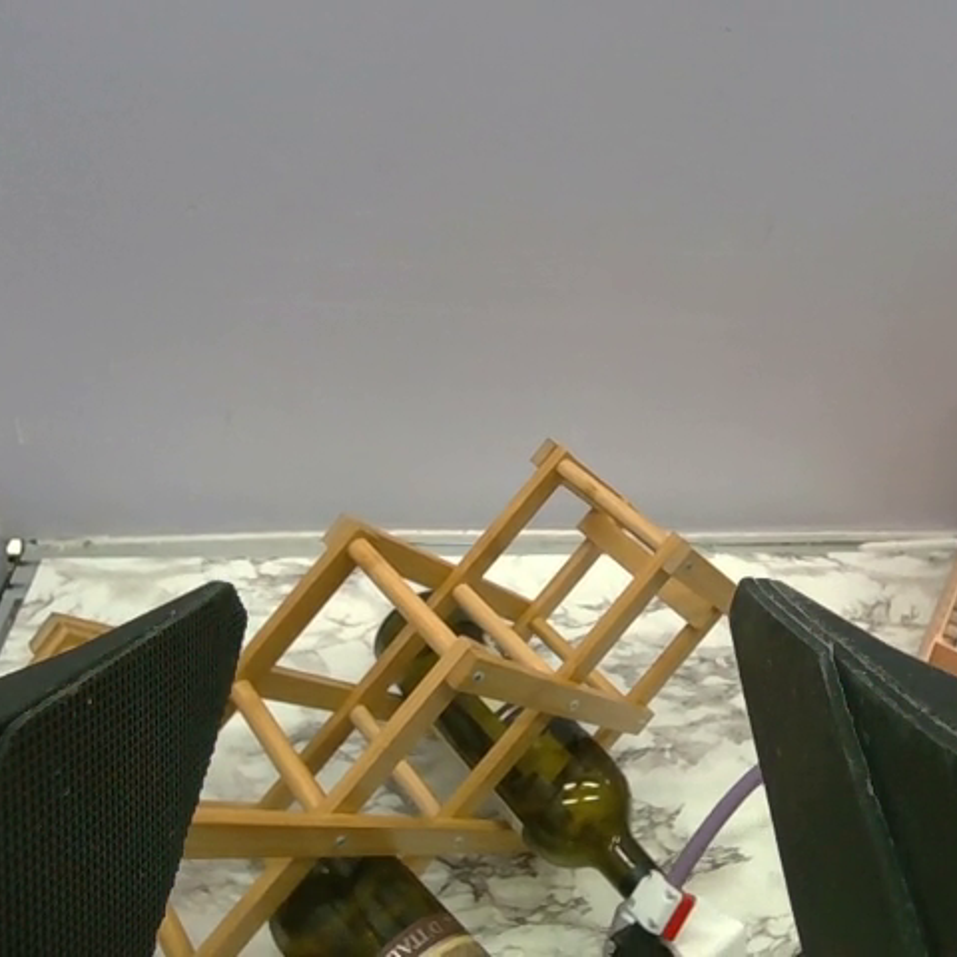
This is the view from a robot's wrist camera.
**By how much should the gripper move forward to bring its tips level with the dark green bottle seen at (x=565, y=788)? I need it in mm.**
113 mm

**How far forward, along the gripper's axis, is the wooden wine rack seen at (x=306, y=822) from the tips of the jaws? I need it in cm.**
5.5 cm

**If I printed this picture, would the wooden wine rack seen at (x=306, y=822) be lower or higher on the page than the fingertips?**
lower

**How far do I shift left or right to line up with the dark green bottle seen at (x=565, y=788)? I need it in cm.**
right: 3.0 cm

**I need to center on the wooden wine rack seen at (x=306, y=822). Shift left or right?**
left

